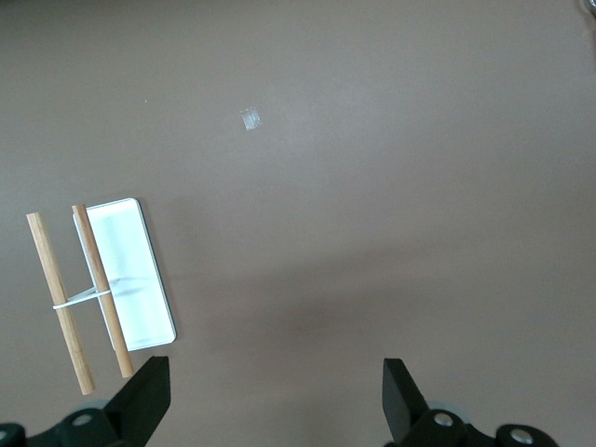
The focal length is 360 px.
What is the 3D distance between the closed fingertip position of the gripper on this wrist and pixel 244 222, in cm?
40.7

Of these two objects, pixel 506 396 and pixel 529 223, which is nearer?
pixel 529 223

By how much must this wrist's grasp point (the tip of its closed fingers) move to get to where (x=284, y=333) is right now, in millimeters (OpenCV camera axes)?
(-16, 108, 415)

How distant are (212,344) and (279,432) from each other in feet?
0.62

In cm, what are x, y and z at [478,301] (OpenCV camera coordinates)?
(27.6, 11.5, 55.9)

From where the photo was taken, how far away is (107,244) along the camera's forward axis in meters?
0.56

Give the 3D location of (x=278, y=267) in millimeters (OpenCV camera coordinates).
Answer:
(-34, 63, 565)

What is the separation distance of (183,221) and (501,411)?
0.59m

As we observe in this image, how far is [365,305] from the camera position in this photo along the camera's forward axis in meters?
0.57

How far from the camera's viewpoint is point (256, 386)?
0.59 meters

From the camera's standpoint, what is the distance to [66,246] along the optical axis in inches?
22.57

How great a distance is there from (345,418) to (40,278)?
0.55 meters

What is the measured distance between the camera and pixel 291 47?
0.52m

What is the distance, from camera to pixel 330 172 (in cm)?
54.2

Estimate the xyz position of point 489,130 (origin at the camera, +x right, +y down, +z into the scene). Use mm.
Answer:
(276, -142, 525)

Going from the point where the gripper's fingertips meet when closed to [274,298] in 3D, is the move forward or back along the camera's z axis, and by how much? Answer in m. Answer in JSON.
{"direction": "forward", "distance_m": 0.407}

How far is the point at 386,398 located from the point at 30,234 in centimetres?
63.9

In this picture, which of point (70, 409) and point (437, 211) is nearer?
point (437, 211)

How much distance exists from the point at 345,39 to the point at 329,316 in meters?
0.41

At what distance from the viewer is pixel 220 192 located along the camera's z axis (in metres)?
0.55

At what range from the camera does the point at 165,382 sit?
146 mm

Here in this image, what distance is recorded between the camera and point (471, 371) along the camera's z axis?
0.57 metres

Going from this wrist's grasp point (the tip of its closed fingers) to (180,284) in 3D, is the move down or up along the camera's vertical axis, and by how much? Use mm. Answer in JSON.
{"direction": "down", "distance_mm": 29}

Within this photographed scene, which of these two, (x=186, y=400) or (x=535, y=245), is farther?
(x=186, y=400)

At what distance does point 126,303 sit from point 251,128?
1.124ft
